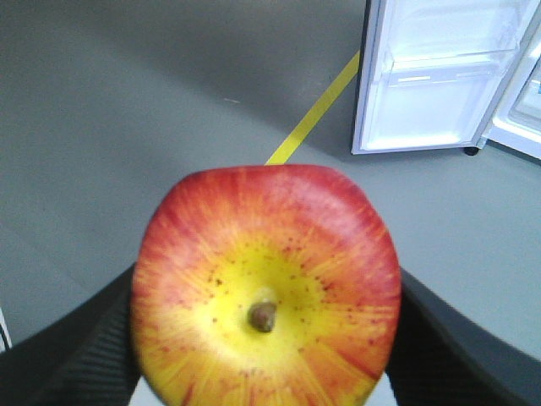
Could you figure out which of the spot at pixel (384, 68) and the spot at pixel (67, 177) is farther away? -> spot at pixel (67, 177)
what is distance of the spot at pixel (277, 202) to the camera
In m, please. Round it. Number only. -> 0.1
The spot at pixel (500, 287) — depth? In m, please. Round it. Number only. -> 1.1
